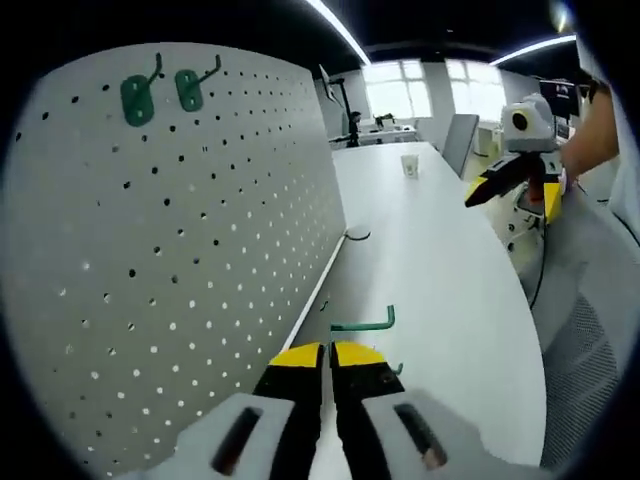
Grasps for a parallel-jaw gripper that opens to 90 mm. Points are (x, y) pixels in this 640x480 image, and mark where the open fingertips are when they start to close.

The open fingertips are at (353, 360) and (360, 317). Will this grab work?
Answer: Yes

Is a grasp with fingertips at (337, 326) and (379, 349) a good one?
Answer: No

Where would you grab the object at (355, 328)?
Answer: [[323, 329], [403, 340]]

